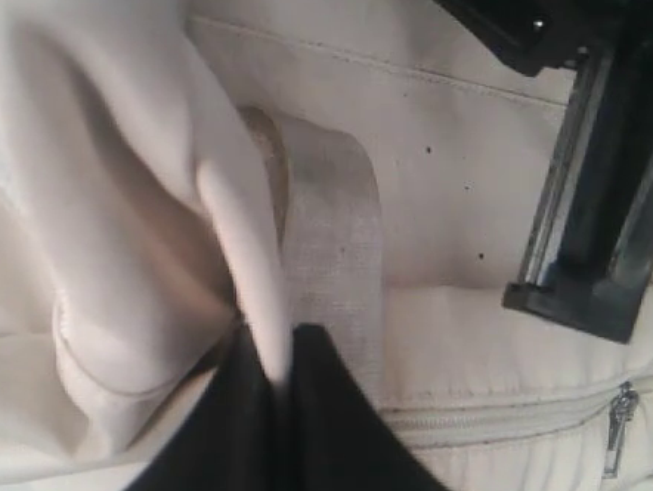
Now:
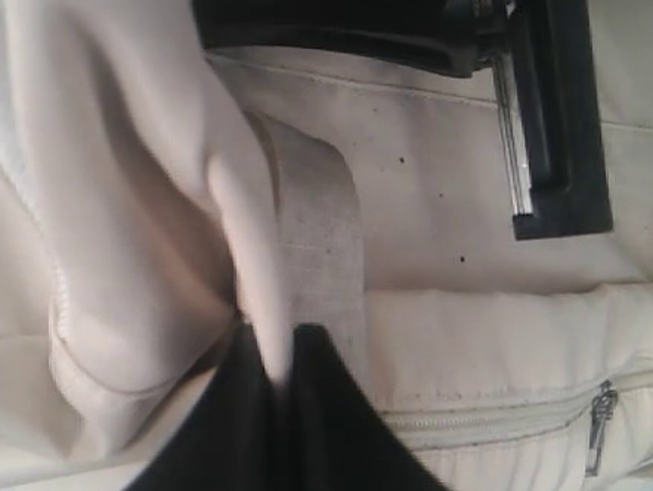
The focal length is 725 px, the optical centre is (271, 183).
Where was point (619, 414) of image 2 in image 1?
[639, 416]
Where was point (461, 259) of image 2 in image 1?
[480, 256]
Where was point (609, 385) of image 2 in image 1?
[629, 386]
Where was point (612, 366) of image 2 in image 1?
[632, 366]
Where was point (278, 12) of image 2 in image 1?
moved
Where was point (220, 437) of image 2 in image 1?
on the gripper
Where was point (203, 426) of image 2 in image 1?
on the gripper
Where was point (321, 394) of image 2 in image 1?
on the gripper
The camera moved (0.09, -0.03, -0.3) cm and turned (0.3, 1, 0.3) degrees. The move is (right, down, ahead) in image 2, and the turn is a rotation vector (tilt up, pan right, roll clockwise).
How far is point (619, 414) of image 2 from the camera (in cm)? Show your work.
Same point in image 1: (639, 416)
Lens distortion: small
Without the rotation = (639, 416) rotated by (-0.3, -1, -0.3) degrees = (625, 416)
Shift in x = 625 − 619 = 6 px, too small to triangulate
Depth by eye ≈ 27.3 cm
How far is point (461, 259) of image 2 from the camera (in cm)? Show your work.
Same point in image 1: (480, 256)
Lens distortion: small
Without the rotation = (480, 256) rotated by (-0.3, -1, -0.3) degrees = (467, 258)
Shift in x = 467 − 461 = 6 px, too small to triangulate
Depth by eye ≈ 23.5 cm
